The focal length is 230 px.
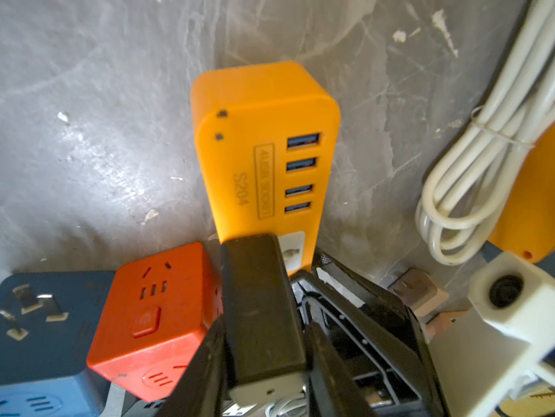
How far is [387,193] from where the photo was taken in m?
0.181

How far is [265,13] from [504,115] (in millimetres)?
146

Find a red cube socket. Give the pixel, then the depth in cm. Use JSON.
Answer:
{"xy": [150, 314], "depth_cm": 12.0}

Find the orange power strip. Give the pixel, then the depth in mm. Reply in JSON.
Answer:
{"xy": [252, 144], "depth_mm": 74}

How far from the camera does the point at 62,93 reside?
9.2cm

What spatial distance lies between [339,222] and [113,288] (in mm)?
160

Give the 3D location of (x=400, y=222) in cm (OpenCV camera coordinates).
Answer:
(10.3, 1.1, 20.5)

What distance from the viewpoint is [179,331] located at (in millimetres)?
113

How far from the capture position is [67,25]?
0.267 feet

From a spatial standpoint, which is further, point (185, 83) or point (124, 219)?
point (124, 219)

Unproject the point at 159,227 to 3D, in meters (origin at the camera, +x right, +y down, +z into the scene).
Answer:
(-0.076, 0.011, 0.143)

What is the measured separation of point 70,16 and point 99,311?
0.136 metres

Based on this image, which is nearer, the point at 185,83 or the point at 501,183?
the point at 185,83

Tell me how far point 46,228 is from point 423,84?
22.8 centimetres

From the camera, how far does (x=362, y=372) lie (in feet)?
0.452

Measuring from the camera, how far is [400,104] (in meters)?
0.141

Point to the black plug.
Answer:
(257, 288)

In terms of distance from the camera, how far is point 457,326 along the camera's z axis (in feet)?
0.494

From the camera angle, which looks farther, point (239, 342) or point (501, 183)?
point (501, 183)

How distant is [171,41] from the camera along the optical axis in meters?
0.093
